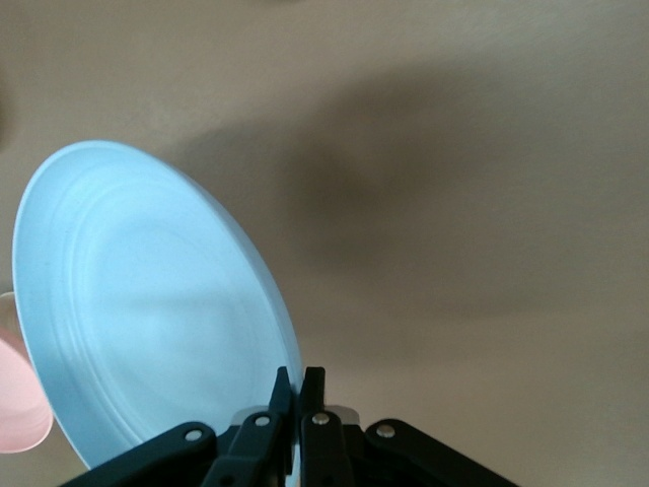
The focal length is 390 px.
From the camera, how far is the blue plate seen at [152, 303]?
Answer:
20.5 centimeters
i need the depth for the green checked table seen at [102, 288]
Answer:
no green checked table in view
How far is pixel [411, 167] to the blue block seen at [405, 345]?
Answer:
not visible
